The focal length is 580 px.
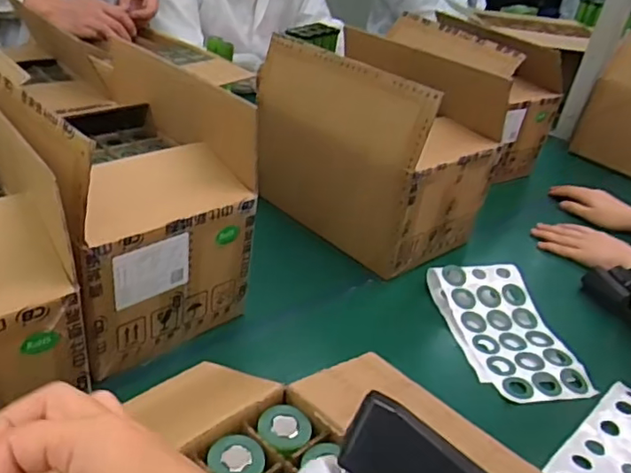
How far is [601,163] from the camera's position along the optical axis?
3.657ft

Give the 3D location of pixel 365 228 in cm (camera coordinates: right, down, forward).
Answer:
(6.2, -1.0, 74.9)

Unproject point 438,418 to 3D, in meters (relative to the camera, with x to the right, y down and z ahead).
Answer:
(0.079, 0.119, 0.388)

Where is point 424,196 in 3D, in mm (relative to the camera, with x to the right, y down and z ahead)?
(130, -49, 718)

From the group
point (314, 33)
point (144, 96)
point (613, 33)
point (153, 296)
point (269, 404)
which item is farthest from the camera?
point (314, 33)

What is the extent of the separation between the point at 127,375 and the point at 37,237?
19.6 centimetres

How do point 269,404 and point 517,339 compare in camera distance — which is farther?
point 517,339

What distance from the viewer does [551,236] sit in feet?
2.910

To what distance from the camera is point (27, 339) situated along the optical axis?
41.8 cm

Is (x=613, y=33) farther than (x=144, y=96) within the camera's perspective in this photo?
Yes

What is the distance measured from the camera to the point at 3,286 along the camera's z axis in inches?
16.12

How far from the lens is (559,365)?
0.654 metres

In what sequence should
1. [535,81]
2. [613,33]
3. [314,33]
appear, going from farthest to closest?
[314,33], [613,33], [535,81]

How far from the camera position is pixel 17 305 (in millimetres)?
403

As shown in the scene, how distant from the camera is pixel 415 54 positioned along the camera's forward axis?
80.6cm

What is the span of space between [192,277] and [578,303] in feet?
1.719

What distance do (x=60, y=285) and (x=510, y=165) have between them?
2.631 feet

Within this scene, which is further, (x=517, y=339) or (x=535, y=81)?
(x=535, y=81)

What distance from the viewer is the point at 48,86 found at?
75.8 centimetres

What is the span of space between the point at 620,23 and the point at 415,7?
0.666m

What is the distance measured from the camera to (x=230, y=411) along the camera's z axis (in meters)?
0.349

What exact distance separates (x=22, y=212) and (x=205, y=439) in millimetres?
244

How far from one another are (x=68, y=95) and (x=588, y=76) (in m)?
0.931
